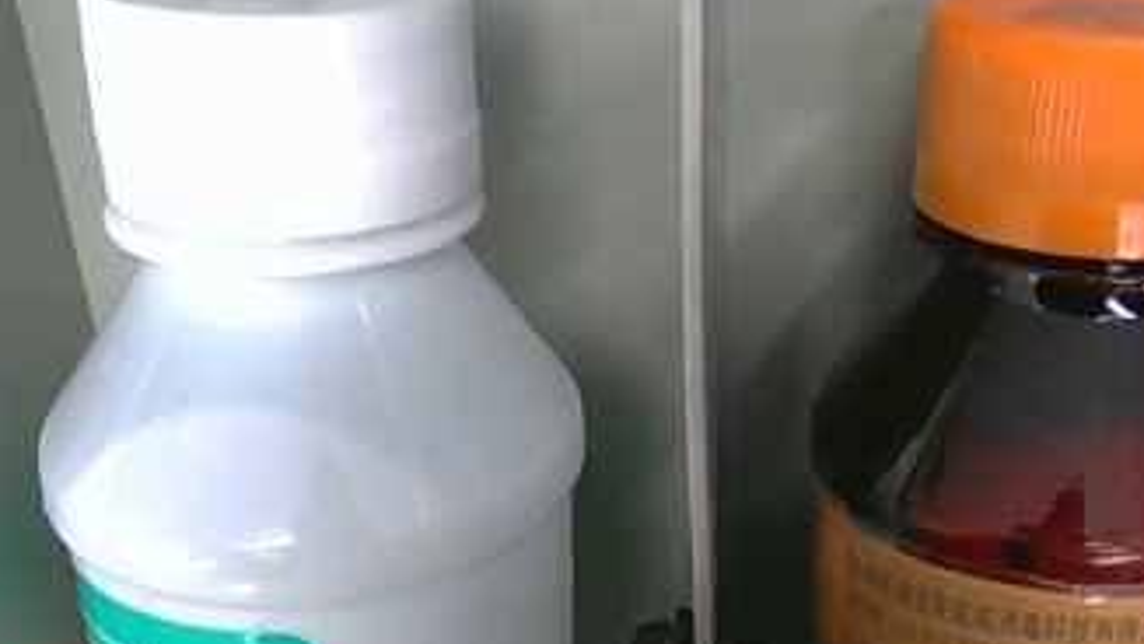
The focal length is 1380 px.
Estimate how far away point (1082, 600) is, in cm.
10.7
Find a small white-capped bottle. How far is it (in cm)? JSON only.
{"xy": [316, 439], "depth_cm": 10.6}
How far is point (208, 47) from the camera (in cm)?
9.5
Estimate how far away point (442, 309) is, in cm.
11.1
